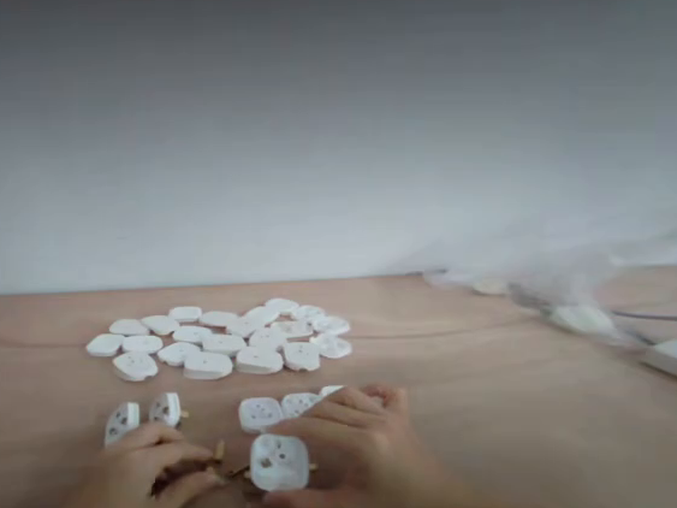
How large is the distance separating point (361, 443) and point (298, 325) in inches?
11.04

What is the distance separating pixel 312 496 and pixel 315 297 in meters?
0.399

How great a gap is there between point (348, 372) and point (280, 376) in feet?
0.243

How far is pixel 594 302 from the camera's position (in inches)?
23.10

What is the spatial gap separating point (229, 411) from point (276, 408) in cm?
4.4

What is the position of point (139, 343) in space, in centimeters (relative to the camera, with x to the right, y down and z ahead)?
(-23.3, 14.0, 41.4)

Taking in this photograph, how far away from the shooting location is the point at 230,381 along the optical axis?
370 millimetres

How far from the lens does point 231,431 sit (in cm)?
30.6

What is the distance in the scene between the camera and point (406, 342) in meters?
0.497

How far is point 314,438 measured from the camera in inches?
9.89

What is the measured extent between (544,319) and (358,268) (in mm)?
269

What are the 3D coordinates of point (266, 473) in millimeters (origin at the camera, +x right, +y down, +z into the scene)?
(-45, 194, 241)

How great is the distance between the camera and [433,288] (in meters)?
0.687

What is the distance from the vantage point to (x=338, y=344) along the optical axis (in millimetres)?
467

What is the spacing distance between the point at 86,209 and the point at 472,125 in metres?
0.652

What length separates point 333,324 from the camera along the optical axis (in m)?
0.521

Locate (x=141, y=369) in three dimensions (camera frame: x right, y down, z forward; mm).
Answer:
(-203, 161, 364)

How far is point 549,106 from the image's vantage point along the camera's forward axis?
664 millimetres
